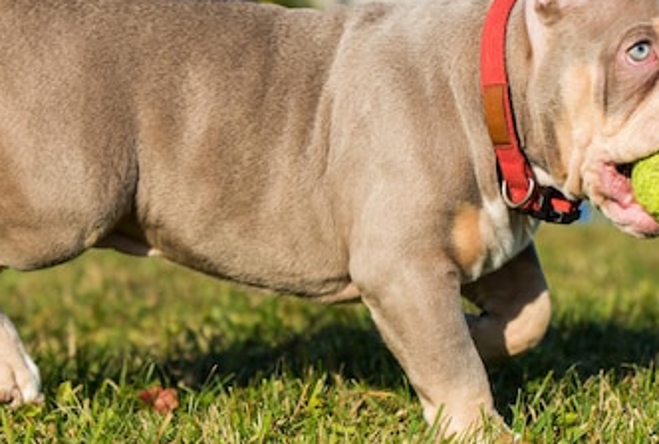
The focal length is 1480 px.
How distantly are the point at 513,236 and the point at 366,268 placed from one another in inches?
14.9

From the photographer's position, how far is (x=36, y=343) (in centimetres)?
465

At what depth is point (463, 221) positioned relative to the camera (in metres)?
3.36

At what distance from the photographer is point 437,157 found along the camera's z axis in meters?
3.35

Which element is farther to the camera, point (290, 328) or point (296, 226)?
point (290, 328)

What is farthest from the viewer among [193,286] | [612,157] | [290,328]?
[193,286]

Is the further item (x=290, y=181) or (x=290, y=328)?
(x=290, y=328)

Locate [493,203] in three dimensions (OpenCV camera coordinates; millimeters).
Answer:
(378, -43, 3413)

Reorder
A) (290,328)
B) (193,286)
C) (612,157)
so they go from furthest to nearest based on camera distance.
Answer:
(193,286)
(290,328)
(612,157)

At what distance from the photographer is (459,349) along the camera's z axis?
3331 mm

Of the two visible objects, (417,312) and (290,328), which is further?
(290,328)

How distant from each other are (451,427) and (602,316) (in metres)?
1.91

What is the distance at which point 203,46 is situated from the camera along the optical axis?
140 inches

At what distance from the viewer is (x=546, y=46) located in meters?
3.31

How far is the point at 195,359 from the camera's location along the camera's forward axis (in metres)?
4.41

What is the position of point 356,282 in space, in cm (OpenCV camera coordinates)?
(6, 14, 341)

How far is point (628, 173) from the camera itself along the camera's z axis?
10.7 feet

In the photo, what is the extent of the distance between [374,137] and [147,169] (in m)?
0.54

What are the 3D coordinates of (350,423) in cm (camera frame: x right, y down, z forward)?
(5, 47, 346)

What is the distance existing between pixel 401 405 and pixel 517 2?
1.04 m

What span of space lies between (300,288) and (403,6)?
29.2 inches

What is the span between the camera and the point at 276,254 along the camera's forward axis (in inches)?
141

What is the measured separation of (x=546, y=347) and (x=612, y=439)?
137cm
